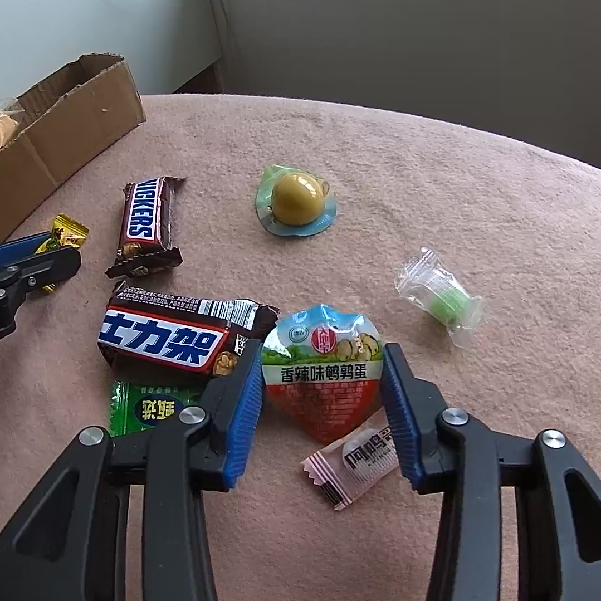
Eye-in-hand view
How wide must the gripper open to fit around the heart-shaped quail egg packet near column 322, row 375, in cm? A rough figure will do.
5
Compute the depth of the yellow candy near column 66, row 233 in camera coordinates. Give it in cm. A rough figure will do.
17
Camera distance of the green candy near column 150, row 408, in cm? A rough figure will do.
11
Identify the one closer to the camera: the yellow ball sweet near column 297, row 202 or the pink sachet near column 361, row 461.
pink sachet
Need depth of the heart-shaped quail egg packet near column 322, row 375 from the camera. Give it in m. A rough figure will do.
0.11
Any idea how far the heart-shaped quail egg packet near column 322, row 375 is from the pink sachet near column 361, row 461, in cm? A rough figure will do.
3
